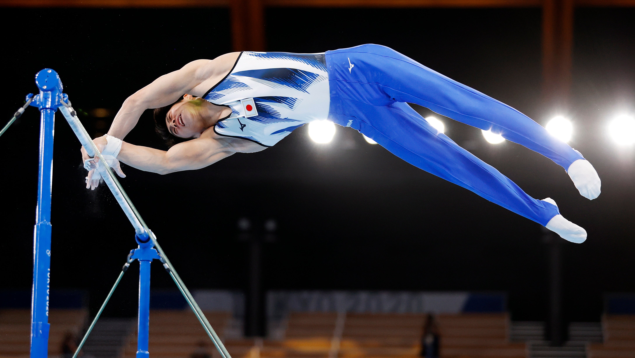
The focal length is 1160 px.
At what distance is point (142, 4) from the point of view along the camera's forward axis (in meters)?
12.9

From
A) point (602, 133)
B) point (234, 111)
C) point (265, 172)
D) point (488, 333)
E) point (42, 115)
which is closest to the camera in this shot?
point (42, 115)

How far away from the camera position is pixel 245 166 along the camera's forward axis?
1687 centimetres

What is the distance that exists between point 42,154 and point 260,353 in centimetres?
1472

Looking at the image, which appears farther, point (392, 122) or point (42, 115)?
point (392, 122)

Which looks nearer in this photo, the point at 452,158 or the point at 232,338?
the point at 452,158

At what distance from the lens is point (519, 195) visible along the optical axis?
542 cm

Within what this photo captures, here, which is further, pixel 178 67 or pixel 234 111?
pixel 178 67

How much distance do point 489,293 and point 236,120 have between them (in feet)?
58.2

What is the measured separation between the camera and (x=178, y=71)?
4.93m

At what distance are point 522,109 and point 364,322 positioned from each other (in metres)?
8.21

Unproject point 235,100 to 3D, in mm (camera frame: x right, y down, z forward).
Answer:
(-364, -347, 5121)

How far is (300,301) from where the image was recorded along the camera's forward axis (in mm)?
22781

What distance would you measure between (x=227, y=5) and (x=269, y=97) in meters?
8.26

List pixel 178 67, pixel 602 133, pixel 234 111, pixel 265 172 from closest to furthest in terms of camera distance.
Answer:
pixel 234 111 < pixel 178 67 < pixel 602 133 < pixel 265 172

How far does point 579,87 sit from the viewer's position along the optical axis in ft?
46.7

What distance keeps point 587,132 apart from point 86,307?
37.8 ft

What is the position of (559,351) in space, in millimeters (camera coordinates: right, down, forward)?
(4215, 3001, 20156)

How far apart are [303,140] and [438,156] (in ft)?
32.6

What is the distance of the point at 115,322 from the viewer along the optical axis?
22.5 m

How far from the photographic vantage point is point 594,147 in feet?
46.2

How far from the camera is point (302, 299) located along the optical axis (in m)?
22.8

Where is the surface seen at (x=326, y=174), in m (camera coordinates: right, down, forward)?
(0.15, -0.07, 18.14)
